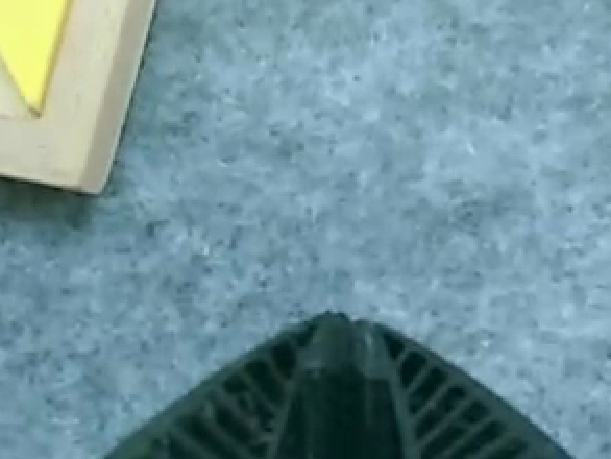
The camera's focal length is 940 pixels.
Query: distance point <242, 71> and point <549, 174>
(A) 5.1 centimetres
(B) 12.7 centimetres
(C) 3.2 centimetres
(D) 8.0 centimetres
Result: (A) 5.1 centimetres
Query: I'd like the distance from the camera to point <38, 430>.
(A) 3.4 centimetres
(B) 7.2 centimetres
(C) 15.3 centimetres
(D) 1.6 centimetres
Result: (C) 15.3 centimetres
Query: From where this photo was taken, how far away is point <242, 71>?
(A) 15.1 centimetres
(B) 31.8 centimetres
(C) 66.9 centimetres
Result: (A) 15.1 centimetres
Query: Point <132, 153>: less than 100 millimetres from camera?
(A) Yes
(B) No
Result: (B) No
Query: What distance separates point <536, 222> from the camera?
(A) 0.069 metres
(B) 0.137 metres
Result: (B) 0.137 metres
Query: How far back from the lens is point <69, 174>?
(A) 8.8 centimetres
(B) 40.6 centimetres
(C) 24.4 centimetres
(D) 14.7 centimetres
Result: (D) 14.7 centimetres
